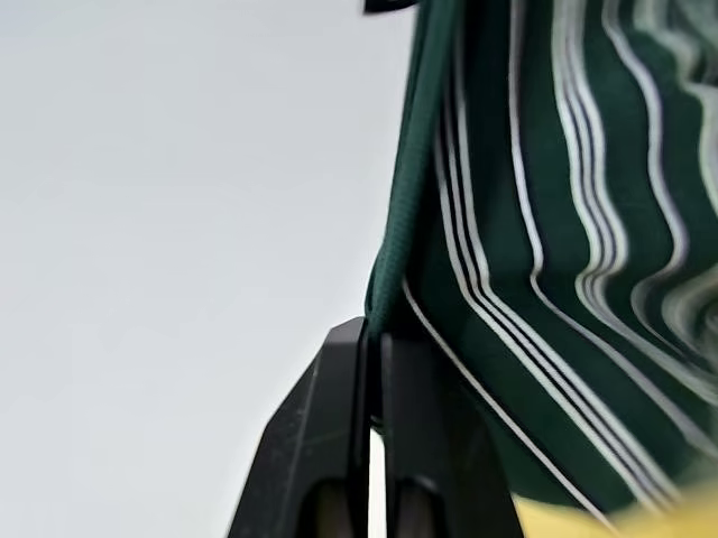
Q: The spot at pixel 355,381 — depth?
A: around 2.7 in
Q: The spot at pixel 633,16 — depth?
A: around 4.4 in
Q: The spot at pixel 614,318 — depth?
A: around 4.9 in
